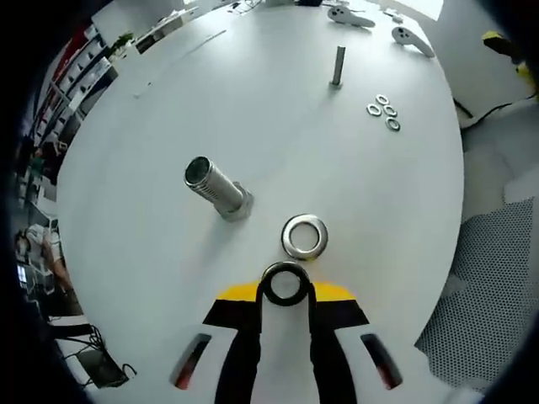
Operator: Determine whether the large threaded stud is narrower than 4 centimetres. Reply YES or NO.
Robot: YES
Operator: What's the distance from my viewpoint to the large threaded stud?
Robot: Roughly 9.8 centimetres.
Operator: For this image, determine the depth of the white round table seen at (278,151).
Robot: The camera is 16.0 centimetres from the white round table.
Operator: what depth is the thin bolt at
Robot: Somewhere near 15.0 centimetres.
Operator: Tell me how far it is between the white round table and the thin bolt seen at (337,66).
Robot: Somewhere around 12.6 centimetres.
